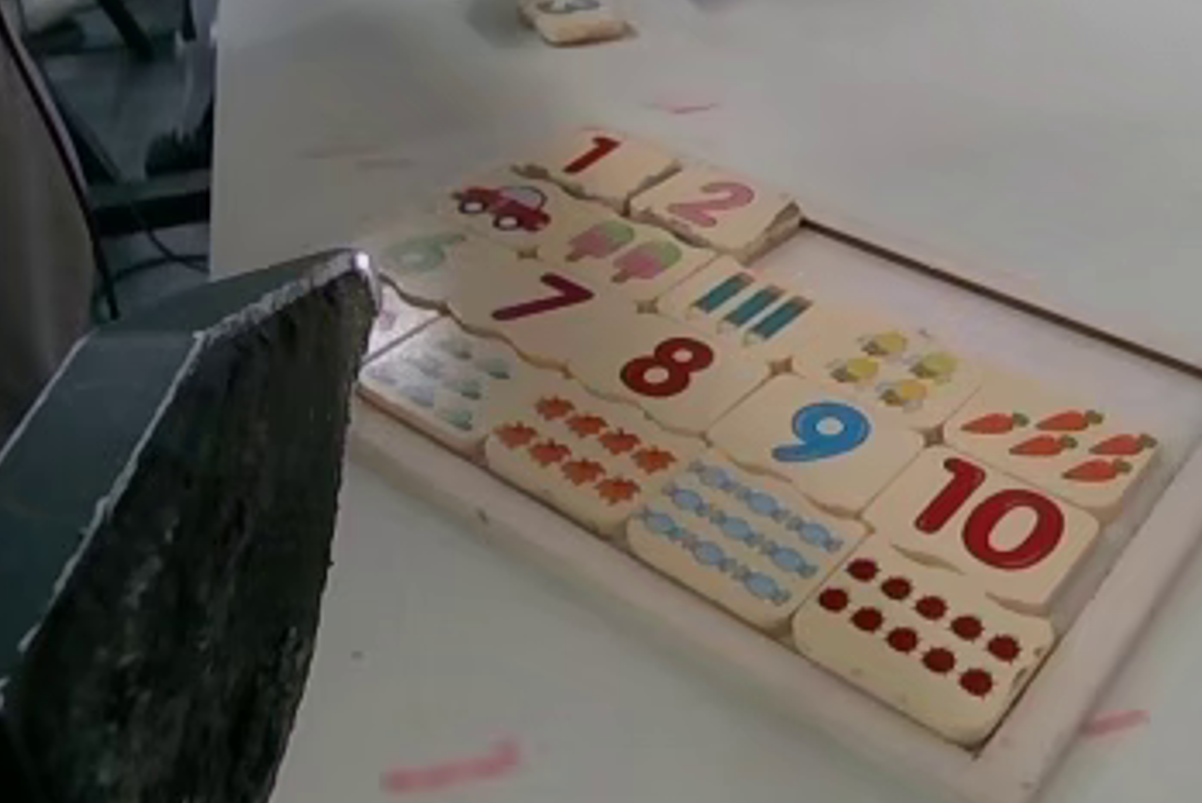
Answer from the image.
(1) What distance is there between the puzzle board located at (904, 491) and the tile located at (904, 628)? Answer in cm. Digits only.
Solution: 3.3
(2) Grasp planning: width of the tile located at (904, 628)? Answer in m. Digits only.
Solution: 0.034
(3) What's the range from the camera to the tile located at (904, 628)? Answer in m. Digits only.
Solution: 0.215
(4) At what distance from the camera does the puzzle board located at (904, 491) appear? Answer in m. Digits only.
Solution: 0.243
